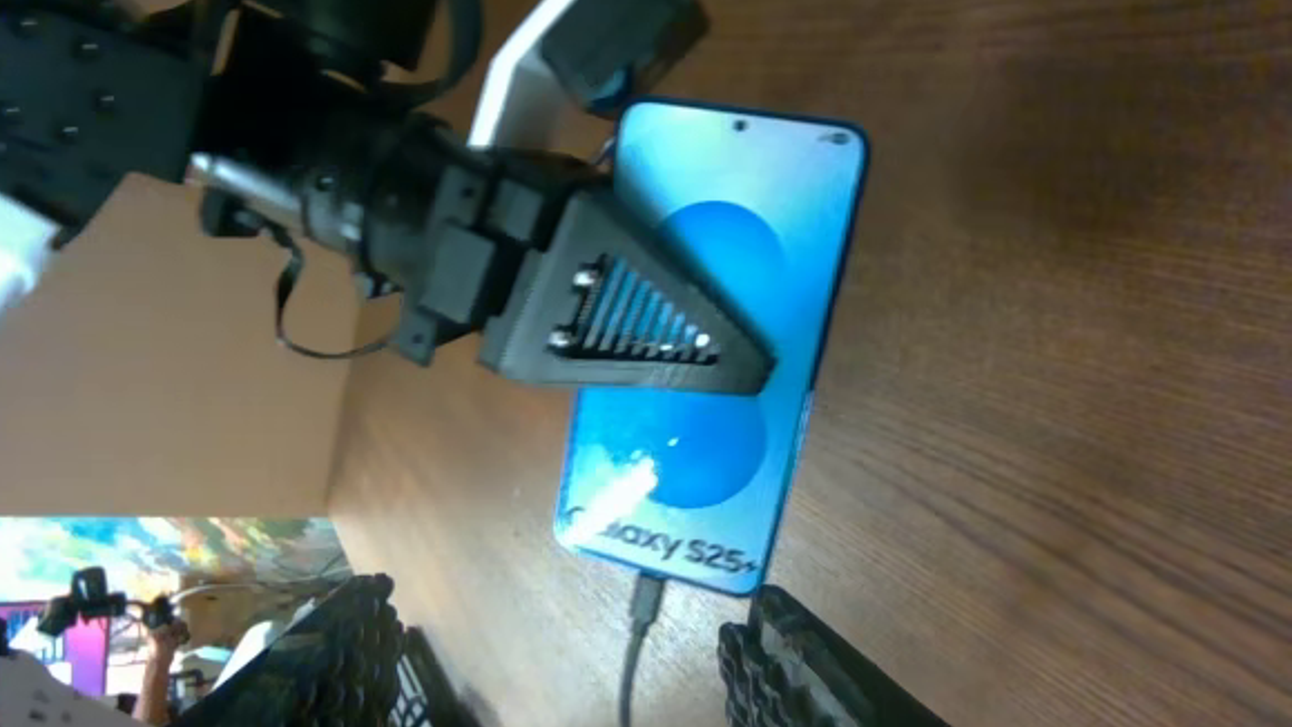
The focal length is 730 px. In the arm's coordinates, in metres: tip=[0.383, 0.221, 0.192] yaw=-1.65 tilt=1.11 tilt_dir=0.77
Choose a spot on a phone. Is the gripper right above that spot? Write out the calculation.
Phone: pixel (744, 177)
Where the gripper would land: (1167, 556)
Offset right in the picture ≈ -0.056 m
Offset up in the picture ≈ 0.110 m
Picture right, in the arm's axes = (cos(yaw), sin(yaw)) = (cos(-1.65), sin(-1.65)) = (-0.079, -0.997)
Picture up, in the arm's axes = (-sin(yaw), cos(yaw)) = (0.997, -0.079)
Move = offset right * picture right + offset up * picture up = -0.056 * (-0.079, -0.997) + 0.110 * (0.997, -0.079) = (0.114, 0.047) m
New position = tip + move = (0.383, 0.221) + (0.114, 0.047) = (0.497, 0.268) m
Distance to move = sqrt(0.114^2 + 0.047^2) = 0.123 m
Lined up (within 0.02 m)? 0.123 >= 0.02, so no
